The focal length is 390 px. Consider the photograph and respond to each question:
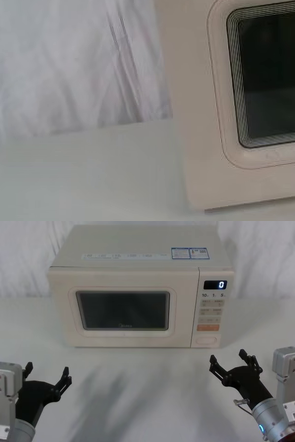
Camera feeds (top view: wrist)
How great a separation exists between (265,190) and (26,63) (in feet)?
1.598

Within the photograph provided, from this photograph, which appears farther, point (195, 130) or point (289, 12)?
point (195, 130)

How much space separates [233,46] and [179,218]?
0.192 metres

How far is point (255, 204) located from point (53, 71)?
43.9cm

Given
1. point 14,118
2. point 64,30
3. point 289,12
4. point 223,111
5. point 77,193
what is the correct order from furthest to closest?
point 14,118 > point 64,30 > point 77,193 > point 223,111 > point 289,12

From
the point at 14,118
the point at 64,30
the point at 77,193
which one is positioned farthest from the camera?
the point at 14,118

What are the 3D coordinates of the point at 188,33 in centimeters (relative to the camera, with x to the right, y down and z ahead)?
(3.2, -5.9, 30.1)

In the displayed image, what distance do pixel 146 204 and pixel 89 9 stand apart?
1.175 feet

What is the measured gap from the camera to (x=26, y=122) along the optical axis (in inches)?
28.89

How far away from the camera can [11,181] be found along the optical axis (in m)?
0.555

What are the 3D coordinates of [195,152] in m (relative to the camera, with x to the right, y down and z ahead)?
(0.043, 0.038, 0.343)

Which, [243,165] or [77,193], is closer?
[243,165]

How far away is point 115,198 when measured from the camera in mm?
465

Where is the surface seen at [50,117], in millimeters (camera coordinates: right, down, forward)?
(-171, 13, 727)

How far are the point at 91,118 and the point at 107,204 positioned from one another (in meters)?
0.286

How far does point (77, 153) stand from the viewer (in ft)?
1.944

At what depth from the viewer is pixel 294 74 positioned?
319 millimetres

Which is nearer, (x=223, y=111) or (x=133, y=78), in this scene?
(x=223, y=111)

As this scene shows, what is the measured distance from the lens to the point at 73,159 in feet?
1.895

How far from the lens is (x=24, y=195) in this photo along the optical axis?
0.513m

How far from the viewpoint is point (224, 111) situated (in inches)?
12.93

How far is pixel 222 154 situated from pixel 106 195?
183mm

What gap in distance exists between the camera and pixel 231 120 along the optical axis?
33.2 cm
